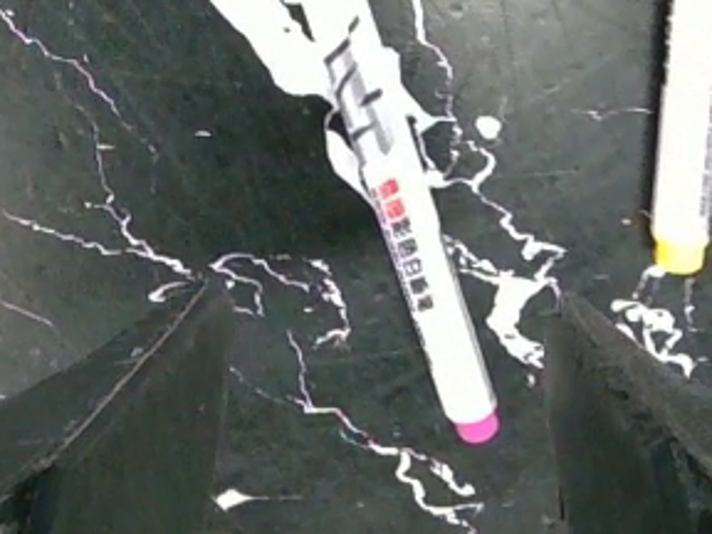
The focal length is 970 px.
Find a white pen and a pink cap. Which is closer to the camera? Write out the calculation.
White pen: pixel (364, 70), depth ≈ 16.5 cm
Pink cap: pixel (478, 431), depth ≈ 19.8 cm
Comparison: 16.5 < 19.8
Closer to the camera: white pen
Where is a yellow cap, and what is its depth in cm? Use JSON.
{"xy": [676, 258], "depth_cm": 18.9}
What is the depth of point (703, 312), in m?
0.207
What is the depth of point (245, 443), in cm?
20.1
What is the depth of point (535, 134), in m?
0.180
